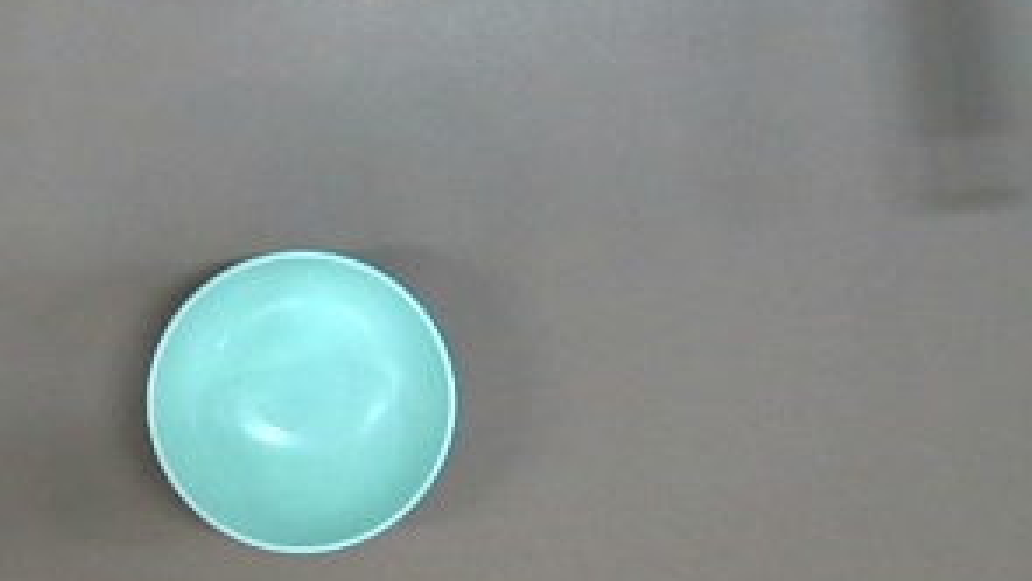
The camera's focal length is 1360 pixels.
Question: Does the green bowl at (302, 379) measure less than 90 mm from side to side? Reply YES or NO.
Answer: NO

